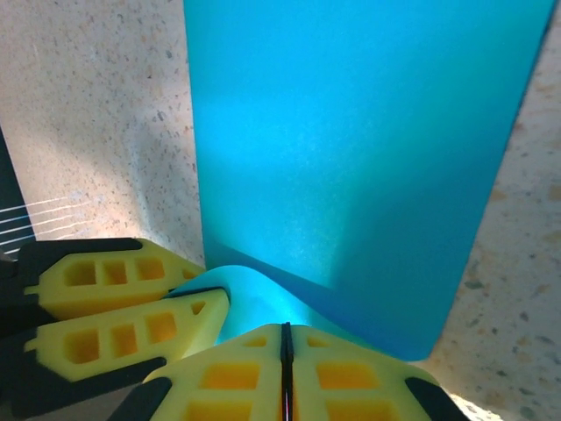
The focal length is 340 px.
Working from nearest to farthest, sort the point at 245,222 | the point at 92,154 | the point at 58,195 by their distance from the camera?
1. the point at 245,222
2. the point at 92,154
3. the point at 58,195

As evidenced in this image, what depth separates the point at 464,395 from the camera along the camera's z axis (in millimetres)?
77

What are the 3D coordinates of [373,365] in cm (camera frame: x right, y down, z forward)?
(1.8, 2.9, 6.6)

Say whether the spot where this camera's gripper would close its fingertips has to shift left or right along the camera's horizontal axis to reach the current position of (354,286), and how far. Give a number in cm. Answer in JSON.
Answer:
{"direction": "right", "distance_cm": 1.8}

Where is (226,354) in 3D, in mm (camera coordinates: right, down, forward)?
(-12, 29, 71)

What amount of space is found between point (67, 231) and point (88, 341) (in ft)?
1.011

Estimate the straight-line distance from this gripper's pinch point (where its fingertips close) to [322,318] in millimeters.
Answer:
15

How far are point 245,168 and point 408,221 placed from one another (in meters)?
0.056

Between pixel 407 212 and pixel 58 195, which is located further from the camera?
pixel 58 195

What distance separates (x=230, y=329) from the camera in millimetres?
137

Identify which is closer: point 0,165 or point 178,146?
point 178,146

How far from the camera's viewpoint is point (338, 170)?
85 millimetres

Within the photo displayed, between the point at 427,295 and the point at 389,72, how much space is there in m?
0.049

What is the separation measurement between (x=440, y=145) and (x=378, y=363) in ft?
0.145

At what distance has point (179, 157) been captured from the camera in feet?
0.463

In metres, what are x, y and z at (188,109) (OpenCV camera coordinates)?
(-0.035, -0.039, 0.127)

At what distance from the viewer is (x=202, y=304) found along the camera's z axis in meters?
0.125

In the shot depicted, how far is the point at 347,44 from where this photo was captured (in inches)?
2.90

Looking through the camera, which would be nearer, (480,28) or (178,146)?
(480,28)

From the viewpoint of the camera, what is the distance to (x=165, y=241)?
176 mm

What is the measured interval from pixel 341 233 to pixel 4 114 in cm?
54.3

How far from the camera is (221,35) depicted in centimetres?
10.2

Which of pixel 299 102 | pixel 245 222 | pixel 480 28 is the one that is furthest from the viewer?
pixel 245 222

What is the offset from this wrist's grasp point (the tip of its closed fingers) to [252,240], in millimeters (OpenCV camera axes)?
(-12, -25, 27)

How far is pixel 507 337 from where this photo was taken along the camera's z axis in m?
0.067

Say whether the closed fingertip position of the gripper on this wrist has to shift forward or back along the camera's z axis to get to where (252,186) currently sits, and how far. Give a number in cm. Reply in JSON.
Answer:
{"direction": "forward", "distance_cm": 1.9}

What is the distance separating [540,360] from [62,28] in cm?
26.2
